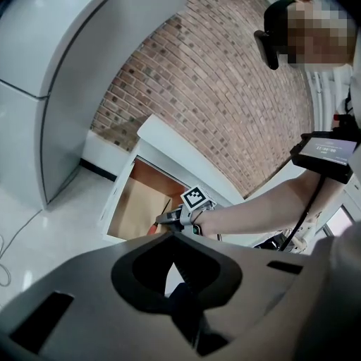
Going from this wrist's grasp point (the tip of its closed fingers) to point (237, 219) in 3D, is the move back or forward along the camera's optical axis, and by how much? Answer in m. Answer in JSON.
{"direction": "forward", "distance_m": 0.127}

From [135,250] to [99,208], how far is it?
35.33 inches

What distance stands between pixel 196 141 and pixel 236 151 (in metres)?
0.489

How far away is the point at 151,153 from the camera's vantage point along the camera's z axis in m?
0.350

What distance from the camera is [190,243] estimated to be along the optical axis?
0.078 metres

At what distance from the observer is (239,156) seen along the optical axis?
1.117 metres

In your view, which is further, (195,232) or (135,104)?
(135,104)

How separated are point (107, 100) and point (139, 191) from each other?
730 mm

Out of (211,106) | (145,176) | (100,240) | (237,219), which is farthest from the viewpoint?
(211,106)

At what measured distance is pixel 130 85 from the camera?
54.6cm

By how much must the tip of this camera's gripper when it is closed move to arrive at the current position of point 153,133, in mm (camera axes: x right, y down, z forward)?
(-87, -207, 214)

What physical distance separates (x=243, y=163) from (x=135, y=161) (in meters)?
1.256

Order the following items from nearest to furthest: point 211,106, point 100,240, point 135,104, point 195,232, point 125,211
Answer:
1. point 195,232
2. point 125,211
3. point 100,240
4. point 135,104
5. point 211,106

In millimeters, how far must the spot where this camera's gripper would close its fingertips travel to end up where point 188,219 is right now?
184

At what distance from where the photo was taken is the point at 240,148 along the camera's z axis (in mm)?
1056

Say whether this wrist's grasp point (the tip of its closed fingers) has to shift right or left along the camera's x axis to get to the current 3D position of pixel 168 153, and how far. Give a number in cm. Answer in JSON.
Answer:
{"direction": "left", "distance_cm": 3.5}

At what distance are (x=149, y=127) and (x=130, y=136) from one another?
0.559 metres

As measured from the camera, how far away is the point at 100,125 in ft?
2.179

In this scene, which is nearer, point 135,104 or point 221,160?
point 135,104

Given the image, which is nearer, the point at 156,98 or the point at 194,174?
the point at 194,174

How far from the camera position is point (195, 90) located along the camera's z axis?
0.653 m

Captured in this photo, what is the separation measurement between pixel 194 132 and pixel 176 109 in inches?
9.99

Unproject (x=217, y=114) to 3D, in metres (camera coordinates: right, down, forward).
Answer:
(0.320, -0.556, 0.800)

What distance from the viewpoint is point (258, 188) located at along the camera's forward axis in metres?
1.530

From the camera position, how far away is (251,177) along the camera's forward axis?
138.8cm

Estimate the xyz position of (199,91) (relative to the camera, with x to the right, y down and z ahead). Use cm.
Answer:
(15.2, -67.2, 66.4)

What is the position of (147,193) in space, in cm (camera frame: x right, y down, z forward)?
(-15.3, 6.2, 48.3)
